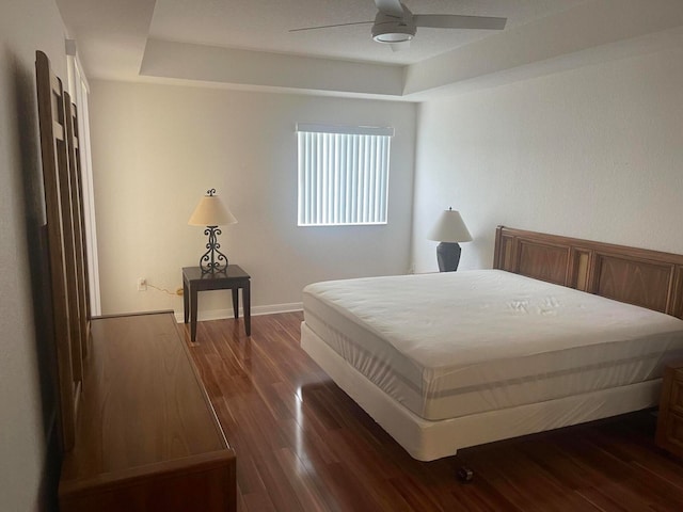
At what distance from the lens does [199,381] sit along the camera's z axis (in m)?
1.99

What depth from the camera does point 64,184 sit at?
5.09ft

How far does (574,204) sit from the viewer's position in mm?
3887

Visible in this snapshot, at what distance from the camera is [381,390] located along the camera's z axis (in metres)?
2.69

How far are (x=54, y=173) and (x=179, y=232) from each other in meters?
3.74

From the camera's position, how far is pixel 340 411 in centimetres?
323

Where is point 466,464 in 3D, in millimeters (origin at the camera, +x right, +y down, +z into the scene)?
(659, 1096, 2670)

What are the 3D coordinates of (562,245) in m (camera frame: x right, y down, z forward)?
(1.73, -0.08, 3.96)

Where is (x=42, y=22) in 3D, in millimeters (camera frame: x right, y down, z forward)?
(-1032, -804, 1753)

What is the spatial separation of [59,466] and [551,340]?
2239 mm

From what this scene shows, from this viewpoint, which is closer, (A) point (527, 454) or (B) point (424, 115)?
(A) point (527, 454)

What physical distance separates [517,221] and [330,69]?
2263 mm

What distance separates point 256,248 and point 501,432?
3.38 meters

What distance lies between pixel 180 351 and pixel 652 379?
101 inches

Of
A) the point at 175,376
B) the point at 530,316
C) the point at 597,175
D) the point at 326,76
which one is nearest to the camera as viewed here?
the point at 175,376

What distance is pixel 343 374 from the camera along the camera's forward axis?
10.2 ft

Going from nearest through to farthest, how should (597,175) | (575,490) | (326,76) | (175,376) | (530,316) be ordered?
1. (175,376)
2. (575,490)
3. (530,316)
4. (597,175)
5. (326,76)

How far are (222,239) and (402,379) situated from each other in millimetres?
3124

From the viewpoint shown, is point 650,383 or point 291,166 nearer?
point 650,383

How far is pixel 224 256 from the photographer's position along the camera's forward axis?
5.02 meters

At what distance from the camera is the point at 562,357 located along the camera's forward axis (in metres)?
2.60

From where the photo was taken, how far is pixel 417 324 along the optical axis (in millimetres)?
2842

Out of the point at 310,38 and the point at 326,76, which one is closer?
the point at 310,38
